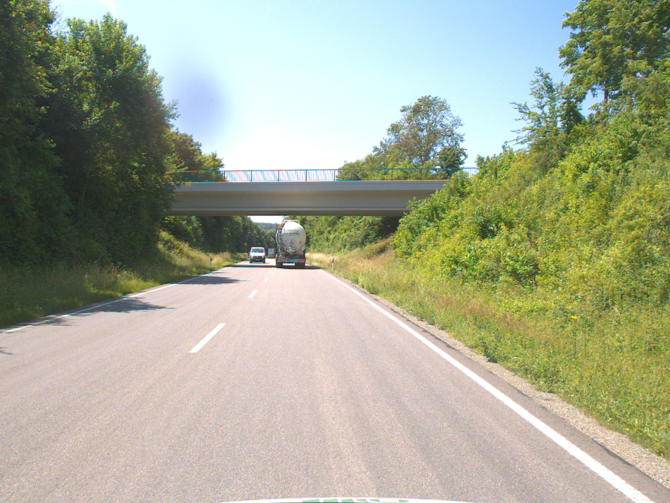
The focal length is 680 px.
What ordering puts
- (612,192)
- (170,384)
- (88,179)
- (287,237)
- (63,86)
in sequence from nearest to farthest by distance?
(170,384) → (612,192) → (63,86) → (88,179) → (287,237)

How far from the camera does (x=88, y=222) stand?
111 ft

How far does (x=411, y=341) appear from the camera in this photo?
11506 millimetres

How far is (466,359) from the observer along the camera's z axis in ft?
31.9

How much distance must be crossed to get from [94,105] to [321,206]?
29624mm

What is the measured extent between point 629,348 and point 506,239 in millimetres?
16061

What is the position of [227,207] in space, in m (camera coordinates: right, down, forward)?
(-9.99, -3.89, 62.28)

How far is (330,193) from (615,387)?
2140 inches

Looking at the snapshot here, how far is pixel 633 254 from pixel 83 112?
2504cm

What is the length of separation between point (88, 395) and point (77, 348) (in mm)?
3713

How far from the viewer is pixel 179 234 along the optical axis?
7530 cm

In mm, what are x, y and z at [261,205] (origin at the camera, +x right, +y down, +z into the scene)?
(-6750, -3995, 61748)

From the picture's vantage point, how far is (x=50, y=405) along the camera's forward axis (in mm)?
6692

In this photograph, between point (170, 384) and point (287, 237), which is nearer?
point (170, 384)

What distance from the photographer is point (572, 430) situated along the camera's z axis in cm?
590

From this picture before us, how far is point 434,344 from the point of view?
11.1 m

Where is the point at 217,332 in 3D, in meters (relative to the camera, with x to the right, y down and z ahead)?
(-2.18, 1.43, 12.54)

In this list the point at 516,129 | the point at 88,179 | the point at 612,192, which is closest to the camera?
the point at 612,192

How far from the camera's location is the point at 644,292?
14714mm

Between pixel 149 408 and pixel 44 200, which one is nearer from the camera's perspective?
pixel 149 408

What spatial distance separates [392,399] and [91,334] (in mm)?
7204

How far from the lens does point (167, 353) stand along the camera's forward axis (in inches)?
394

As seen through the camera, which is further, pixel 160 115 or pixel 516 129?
pixel 516 129
